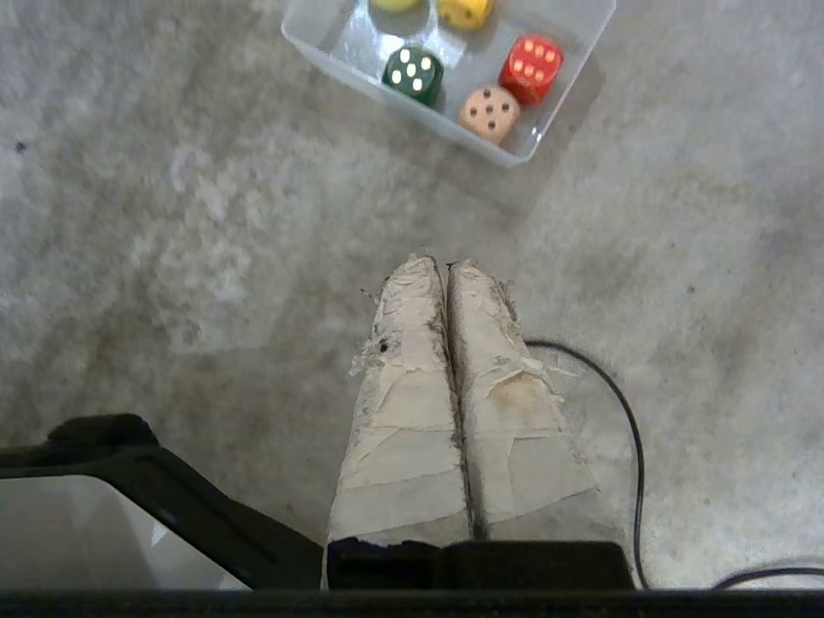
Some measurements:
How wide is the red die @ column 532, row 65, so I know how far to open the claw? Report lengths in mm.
From the image, the width of the red die @ column 532, row 65 is estimated at 49 mm.
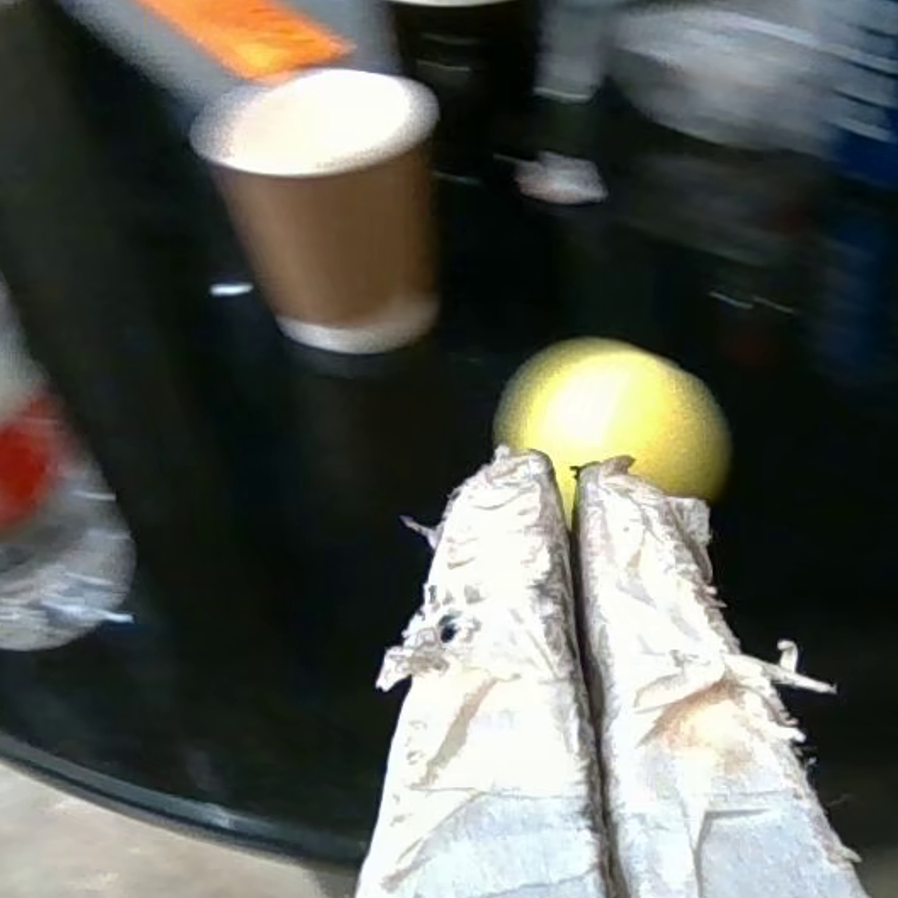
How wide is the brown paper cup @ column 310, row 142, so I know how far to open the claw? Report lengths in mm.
From the image, the width of the brown paper cup @ column 310, row 142 is estimated at 81 mm.
